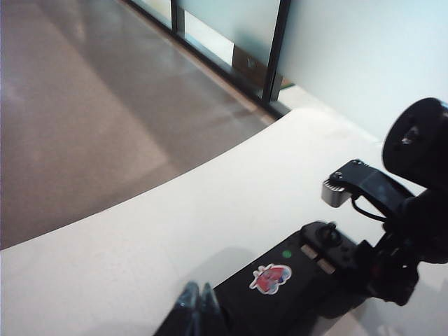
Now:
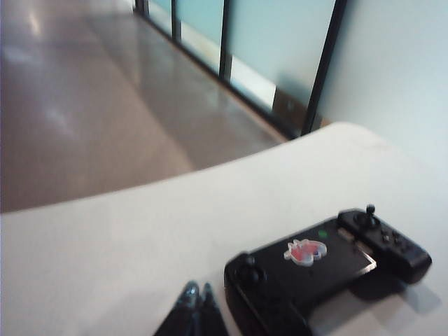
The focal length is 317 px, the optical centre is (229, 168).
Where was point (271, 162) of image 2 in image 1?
[232, 165]
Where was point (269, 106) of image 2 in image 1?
[229, 64]
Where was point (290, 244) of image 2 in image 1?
[255, 273]
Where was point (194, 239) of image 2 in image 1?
[158, 272]
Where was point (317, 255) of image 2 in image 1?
[282, 283]
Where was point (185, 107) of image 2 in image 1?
[139, 71]
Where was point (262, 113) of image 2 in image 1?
[222, 73]
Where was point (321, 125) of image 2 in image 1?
[282, 85]
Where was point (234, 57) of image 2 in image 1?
[187, 12]
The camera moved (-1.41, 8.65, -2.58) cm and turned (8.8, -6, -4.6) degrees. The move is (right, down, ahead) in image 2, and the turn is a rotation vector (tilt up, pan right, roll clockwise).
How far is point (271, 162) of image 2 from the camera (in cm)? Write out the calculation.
In image 1: (232, 165)
Lens distortion: small
With the camera's turn undone = (232, 165) rotated by (-8.8, 6, 4.6) degrees = (264, 216)
Shift in y = 216 - 162 = 54 px
Pixels from centre = 216 - 168 = 48 px
Depth = (focal length * move down - pixels from centre * move ahead) / shift = (317 * 8.65 - 48 * (-2.58)) / 54 = (2742.05 - (-123.84)) / 54 = 2865.89 / 54 = 53.1 cm
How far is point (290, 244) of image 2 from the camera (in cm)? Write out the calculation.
In image 1: (255, 273)
Lens distortion: small
With the camera's turn undone = (255, 273) rotated by (-8.8, 6, 4.6) degrees = (280, 336)
Shift in y = 336 - 244 = 92 px
Pixels from centre = 336 - 168 = 168 px
Depth = (focal length * move down - pixels from centre * move ahead) / shift = (317 * 8.65 - 168 * (-2.58)) / 92 = (2742.05 - (-433.44)) / 92 = 3175.49 / 92 = 34.5 cm
